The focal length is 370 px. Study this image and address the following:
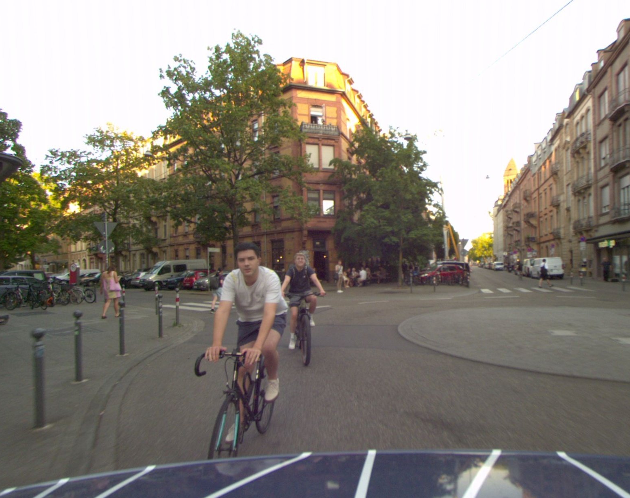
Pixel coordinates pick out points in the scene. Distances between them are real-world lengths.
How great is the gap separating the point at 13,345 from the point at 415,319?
30.4 feet

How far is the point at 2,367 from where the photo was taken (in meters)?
6.89

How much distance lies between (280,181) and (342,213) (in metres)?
6.25

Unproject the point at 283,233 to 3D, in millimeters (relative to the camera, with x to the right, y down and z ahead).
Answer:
(-2256, -1197, 31106)

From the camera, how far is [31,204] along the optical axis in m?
31.2

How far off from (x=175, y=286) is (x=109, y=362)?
23900 millimetres

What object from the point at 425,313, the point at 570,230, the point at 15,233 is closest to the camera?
the point at 425,313

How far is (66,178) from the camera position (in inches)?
1605

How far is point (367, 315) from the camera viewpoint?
11.5m

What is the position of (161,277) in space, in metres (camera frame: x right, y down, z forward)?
(-11.85, 2.33, 31.76)

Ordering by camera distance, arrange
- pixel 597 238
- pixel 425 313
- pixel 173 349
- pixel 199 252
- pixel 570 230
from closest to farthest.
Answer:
pixel 173 349
pixel 425 313
pixel 597 238
pixel 570 230
pixel 199 252

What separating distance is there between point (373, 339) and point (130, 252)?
54101 millimetres

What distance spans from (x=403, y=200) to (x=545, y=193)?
1264 inches

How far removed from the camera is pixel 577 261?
102 feet

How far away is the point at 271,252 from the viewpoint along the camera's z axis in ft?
106

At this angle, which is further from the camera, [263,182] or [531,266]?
[531,266]

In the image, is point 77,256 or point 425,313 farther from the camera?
point 77,256

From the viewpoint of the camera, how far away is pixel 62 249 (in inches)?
3203

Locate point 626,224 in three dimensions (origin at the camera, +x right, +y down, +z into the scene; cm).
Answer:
(2040, -162, 2115)

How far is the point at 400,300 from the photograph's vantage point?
55.1 ft

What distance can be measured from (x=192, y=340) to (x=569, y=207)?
122 feet

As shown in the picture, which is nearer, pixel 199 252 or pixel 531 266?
pixel 531 266

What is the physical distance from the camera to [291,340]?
20.5 ft
